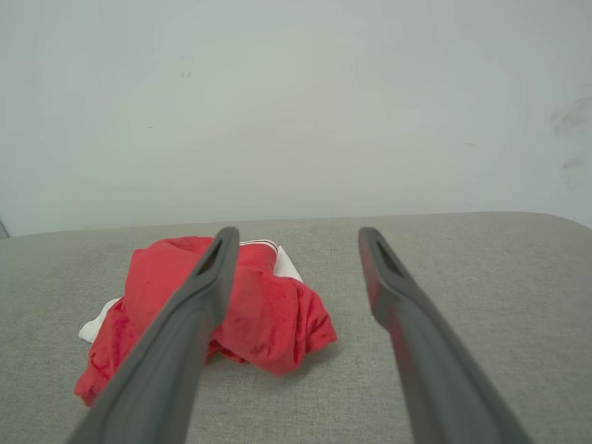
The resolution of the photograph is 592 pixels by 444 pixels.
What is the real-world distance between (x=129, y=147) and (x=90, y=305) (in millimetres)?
448

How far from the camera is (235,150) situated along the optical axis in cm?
64.3

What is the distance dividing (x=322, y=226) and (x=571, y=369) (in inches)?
12.70

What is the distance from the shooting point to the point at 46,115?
0.660 metres

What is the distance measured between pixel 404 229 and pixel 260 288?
279 mm

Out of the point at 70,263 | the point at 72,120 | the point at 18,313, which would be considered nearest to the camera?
the point at 18,313

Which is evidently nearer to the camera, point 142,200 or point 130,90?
point 130,90

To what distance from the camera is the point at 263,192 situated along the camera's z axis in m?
0.676

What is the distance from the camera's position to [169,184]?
2.289 feet

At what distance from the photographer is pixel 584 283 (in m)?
0.302

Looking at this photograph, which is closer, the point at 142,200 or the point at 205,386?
the point at 205,386

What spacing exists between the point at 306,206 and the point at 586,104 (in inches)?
21.81

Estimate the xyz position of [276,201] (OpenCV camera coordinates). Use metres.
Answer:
(-0.044, -0.047, 0.681)

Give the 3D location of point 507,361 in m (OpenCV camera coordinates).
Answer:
(0.166, 0.109, 0.232)

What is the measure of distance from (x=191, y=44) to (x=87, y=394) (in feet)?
1.916

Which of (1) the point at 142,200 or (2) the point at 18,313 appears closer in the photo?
(2) the point at 18,313

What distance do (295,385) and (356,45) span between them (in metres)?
0.545

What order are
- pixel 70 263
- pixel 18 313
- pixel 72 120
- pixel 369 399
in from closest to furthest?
pixel 369 399
pixel 18 313
pixel 70 263
pixel 72 120

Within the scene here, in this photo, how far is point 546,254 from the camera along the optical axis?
1.154 feet

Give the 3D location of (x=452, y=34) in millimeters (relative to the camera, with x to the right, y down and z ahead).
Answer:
(270, -322, 507)

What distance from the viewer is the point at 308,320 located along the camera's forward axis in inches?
9.26

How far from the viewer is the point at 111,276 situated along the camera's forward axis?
1.268 feet

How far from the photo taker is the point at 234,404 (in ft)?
0.730
